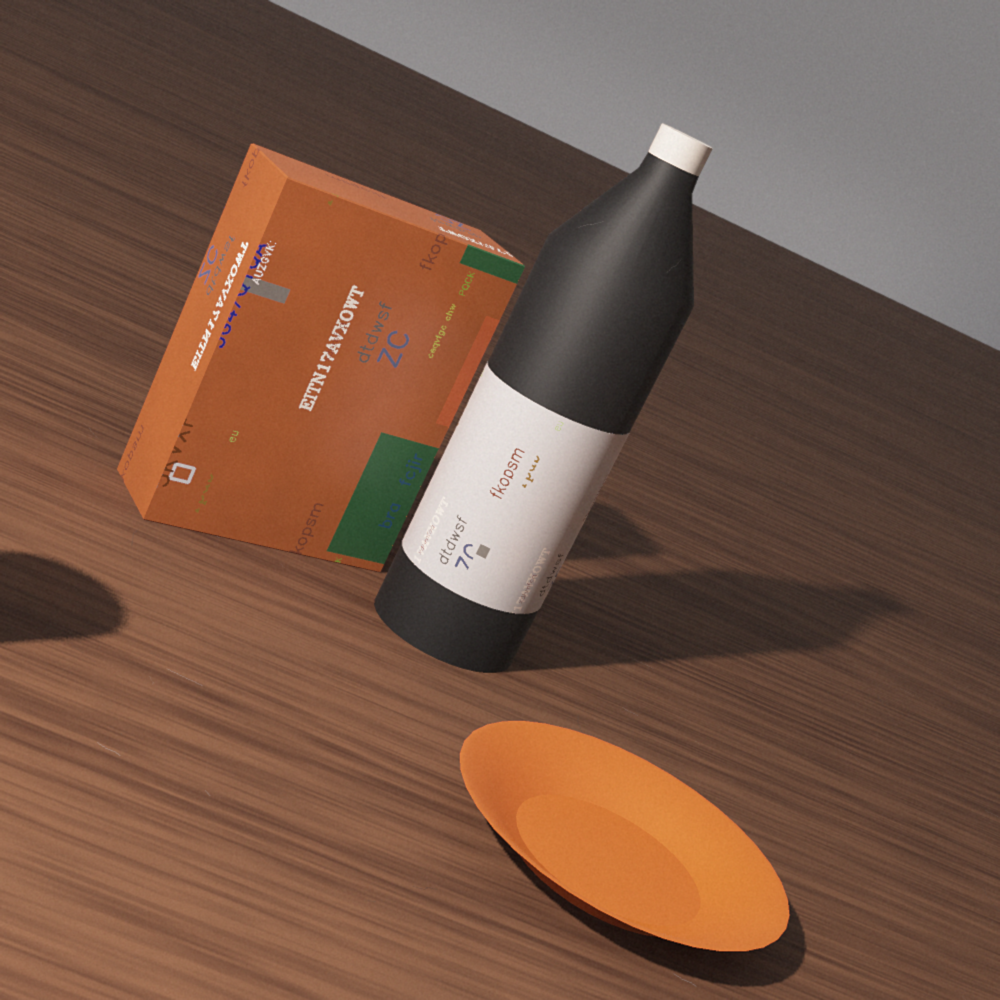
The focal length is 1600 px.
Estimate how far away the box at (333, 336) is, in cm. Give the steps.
Real size ≈ 21.3 cm
Endpoints: (249, 542), (391, 196)
Apparent size = √((391 - 249)² + (542 - 196)²) = 374 px
Depth = focal length · real size / apparent size = 1600 · 21.3 / 374 = 91.1 cm
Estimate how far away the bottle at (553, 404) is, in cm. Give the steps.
Real size ≈ 31.2 cm
Endpoints: (429, 654), (688, 135)
Apparent size = √((688 - 429)² + (654 - 135)²) = 580 px
Depth = focal length · real size / apparent size = 1600 · 31.2 / 580 = 86.1 cm
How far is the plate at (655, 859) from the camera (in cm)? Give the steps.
Real size ≈ 16.7 cm
Endpoints: (463, 747), (781, 932)
Apparent size = √((781 - 463)² + (932 - 747)²) = 368 px
Depth = focal length · real size / apparent size = 1600 · 16.7 / 368 = 72.6 cm
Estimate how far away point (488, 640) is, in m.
0.892
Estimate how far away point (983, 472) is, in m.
2.503
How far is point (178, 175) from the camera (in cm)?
179.6
